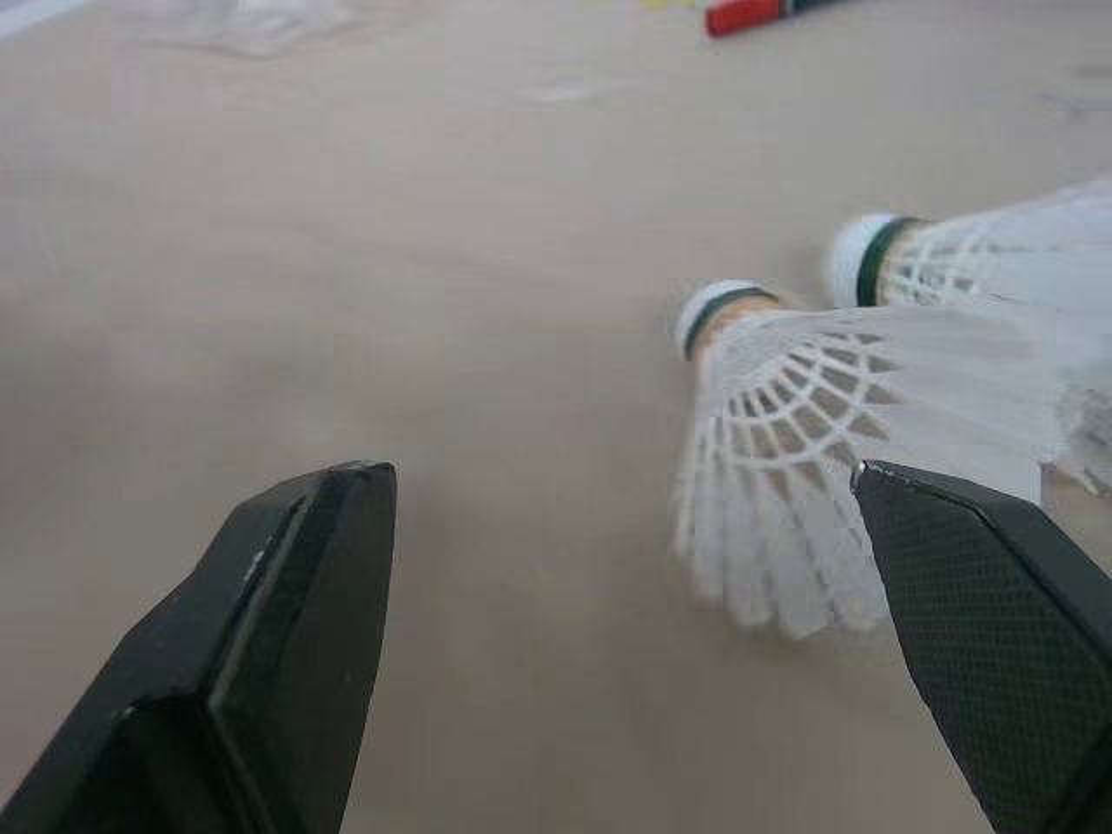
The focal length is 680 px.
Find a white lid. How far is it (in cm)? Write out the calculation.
Position in the image: (847, 251)
Endpoints: (832, 299), (871, 213)
Apparent span = √((871 − 832)² + (299 − 213)²) = 94 px
Real span ≈ 2.5 cm
Distance = focal length × real span ÷ apparent span = 680 × 2.5 ÷ 94 = 18.1 cm
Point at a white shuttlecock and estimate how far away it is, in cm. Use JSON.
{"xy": [761, 426], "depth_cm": 15.5}
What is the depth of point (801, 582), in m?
0.135
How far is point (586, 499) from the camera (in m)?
0.159
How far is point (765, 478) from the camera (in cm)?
14.9
